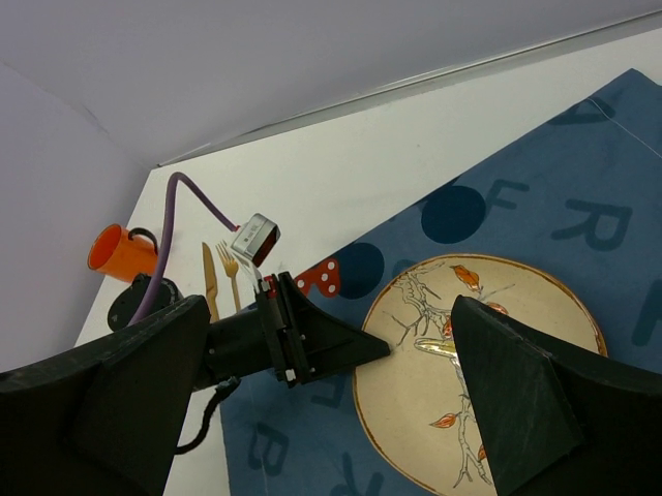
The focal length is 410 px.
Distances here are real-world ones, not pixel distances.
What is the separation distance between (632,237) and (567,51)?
10.05 inches

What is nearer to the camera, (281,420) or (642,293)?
(642,293)

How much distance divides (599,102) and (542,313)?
244 mm

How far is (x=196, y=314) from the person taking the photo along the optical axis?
0.137m

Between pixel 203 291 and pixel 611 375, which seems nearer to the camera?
pixel 611 375

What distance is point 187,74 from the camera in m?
0.679

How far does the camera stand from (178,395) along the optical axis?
0.396 ft

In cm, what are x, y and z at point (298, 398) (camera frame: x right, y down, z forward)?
(-3.2, 16.8, 44.8)

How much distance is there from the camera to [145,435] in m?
0.100

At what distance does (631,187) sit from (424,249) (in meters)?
0.195

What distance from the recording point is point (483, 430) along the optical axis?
118 millimetres

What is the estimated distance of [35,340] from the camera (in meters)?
0.757

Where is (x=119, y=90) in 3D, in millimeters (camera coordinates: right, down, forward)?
(-388, -292, 753)

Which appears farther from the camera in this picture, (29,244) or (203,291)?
(29,244)

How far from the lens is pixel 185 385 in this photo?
0.127m

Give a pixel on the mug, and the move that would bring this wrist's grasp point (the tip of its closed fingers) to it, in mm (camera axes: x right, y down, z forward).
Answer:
[119,251], offset (-348, -12, 529)

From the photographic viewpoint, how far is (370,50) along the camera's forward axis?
22.18 inches
